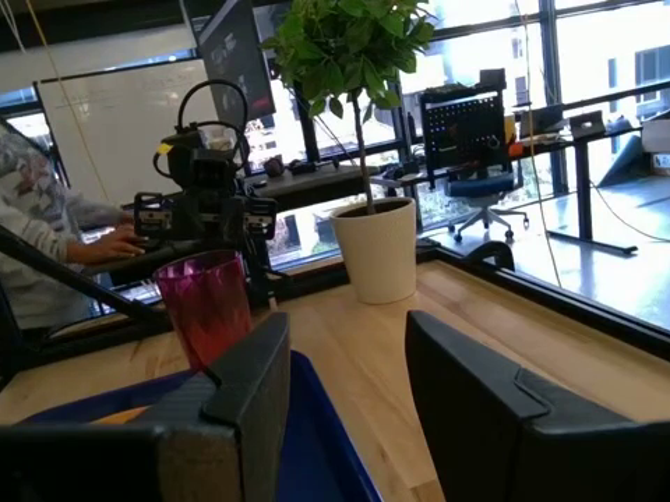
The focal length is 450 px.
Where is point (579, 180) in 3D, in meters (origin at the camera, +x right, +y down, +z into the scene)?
(1.683, -0.487, 3.214)

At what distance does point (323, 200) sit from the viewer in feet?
3.970

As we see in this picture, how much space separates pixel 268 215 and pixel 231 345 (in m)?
0.221

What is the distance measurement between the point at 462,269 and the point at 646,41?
15.681 feet

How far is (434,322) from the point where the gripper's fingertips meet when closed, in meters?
0.021

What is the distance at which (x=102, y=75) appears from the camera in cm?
289.0

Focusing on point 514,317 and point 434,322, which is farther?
point 514,317

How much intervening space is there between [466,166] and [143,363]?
222.3 centimetres

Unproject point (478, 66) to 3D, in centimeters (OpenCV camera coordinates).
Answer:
(115.2, -150.0, 373.6)

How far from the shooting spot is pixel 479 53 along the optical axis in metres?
3.722

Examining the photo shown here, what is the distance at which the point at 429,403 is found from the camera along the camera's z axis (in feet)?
0.300

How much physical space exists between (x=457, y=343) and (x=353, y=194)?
1163 millimetres

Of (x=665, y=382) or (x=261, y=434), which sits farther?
(x=665, y=382)

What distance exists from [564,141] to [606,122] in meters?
0.404

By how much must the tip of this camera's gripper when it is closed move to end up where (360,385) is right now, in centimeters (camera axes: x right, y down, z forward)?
(2.3, 12.6, 37.9)

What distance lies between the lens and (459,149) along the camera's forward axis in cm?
247.9

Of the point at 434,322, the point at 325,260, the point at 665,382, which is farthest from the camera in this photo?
the point at 325,260

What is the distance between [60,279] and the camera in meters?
0.674

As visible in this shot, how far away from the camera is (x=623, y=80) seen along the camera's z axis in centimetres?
425.7

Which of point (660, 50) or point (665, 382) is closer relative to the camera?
point (665, 382)

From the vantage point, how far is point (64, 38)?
2.964m

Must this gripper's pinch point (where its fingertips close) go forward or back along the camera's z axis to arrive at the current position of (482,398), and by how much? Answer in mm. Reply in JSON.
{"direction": "back", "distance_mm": 40}

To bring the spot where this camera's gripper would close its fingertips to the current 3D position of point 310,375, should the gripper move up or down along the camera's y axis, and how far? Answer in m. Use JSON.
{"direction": "down", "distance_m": 0.113}

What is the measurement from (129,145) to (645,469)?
11.070ft

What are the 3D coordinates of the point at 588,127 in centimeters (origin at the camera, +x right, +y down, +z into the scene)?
(149.3, -73.2, 275.8)

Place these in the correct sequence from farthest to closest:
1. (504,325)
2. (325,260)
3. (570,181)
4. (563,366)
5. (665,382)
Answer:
(570,181) > (325,260) > (504,325) > (563,366) > (665,382)

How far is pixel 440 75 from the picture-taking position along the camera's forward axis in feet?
11.968
